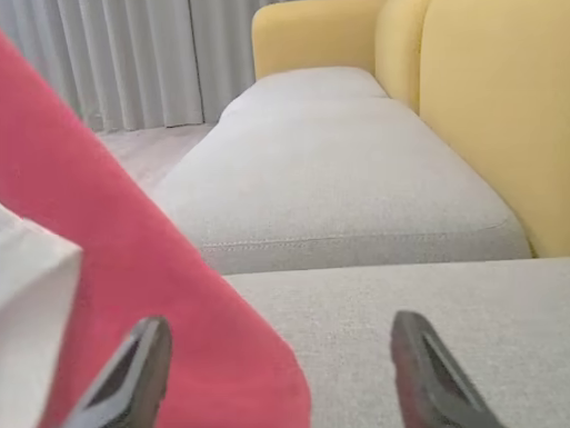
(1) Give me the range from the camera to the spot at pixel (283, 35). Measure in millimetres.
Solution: 2950mm.
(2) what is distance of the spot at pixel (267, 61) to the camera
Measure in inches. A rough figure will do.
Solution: 118in.
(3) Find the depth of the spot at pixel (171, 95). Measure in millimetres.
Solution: 3939mm.
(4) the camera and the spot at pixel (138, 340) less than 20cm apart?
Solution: Yes.
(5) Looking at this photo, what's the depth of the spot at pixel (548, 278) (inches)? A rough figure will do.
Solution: 17in.
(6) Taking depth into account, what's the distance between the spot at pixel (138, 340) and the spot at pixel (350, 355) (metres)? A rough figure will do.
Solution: 0.25m.
